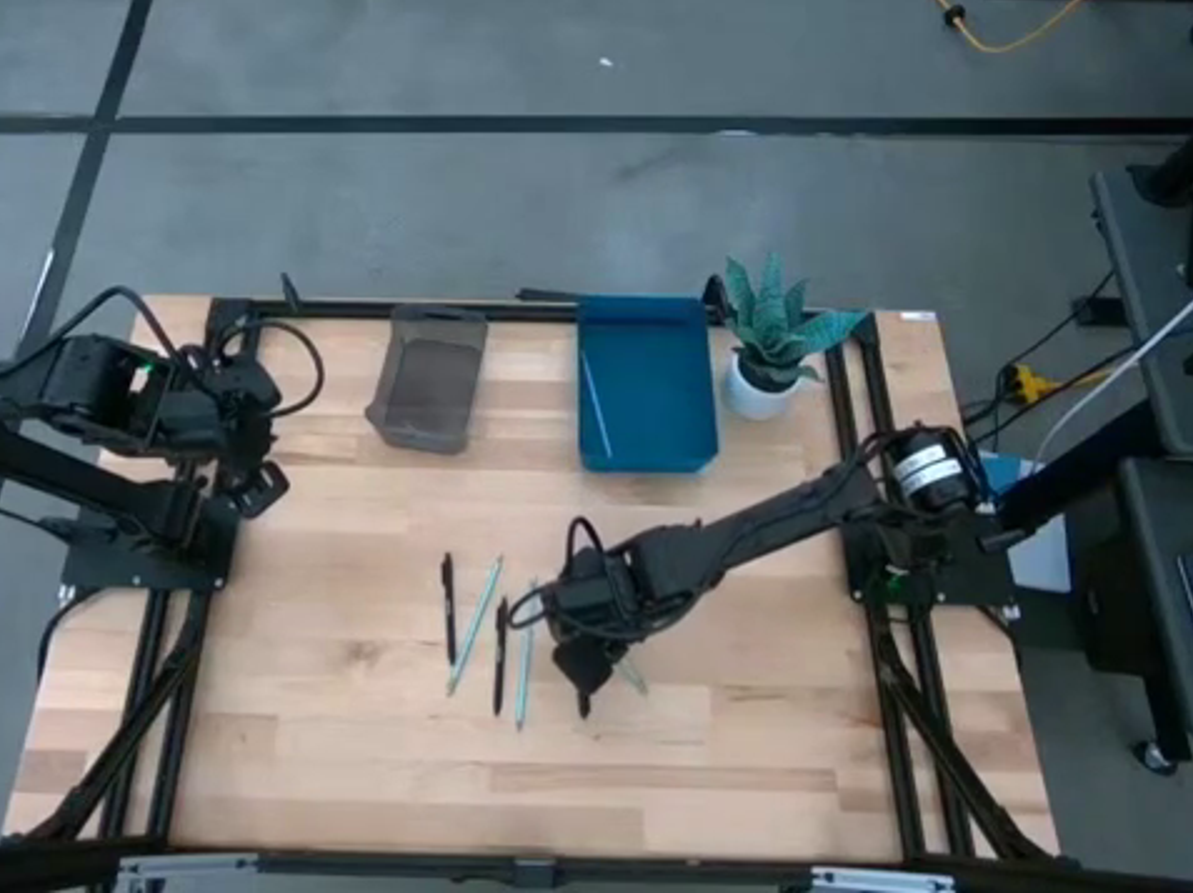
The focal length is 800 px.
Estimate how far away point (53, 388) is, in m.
0.590
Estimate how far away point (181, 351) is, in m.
0.773
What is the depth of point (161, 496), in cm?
89.7
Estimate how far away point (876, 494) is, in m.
0.664
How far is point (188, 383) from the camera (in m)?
0.777
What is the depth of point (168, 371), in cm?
64.8
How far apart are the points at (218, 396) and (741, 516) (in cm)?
45.5
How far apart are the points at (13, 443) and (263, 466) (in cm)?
26.7
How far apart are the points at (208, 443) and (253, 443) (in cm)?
3.7
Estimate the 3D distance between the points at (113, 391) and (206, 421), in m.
0.070
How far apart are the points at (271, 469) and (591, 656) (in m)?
0.394
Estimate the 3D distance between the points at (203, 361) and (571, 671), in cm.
49.6
